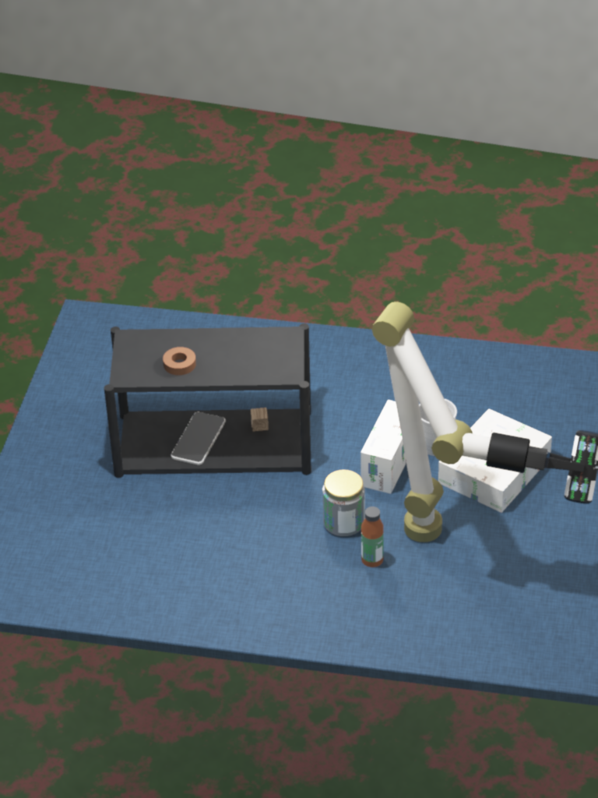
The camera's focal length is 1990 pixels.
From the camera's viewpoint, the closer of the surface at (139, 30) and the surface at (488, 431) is the surface at (488, 431).
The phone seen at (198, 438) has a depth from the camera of 431 cm.
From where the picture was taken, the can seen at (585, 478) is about 376 cm away.
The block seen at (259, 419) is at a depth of 431 cm.
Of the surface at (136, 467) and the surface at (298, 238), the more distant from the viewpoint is the surface at (298, 238).
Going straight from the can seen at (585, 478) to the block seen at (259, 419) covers 84 cm.
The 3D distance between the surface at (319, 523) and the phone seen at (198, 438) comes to 35 cm.
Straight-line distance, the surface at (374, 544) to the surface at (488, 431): 42 cm.
